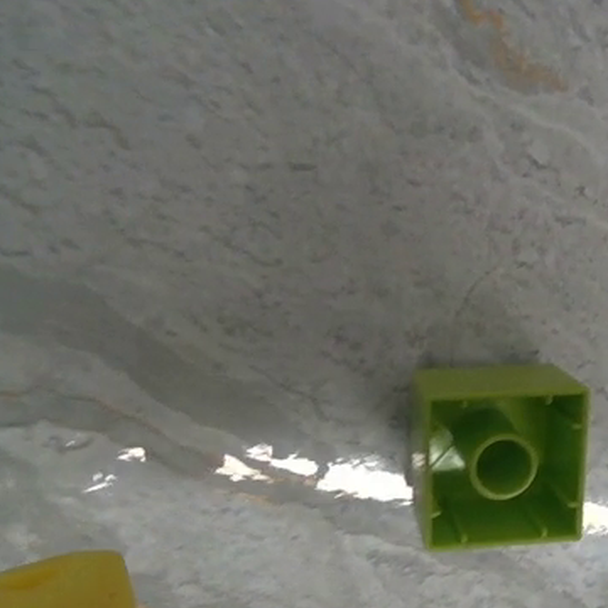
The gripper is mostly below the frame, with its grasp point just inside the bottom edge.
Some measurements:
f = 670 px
The lime green lego @ (499, 433) closer than 3.9 inches to the fingertips? Answer yes or no. Answer: yes
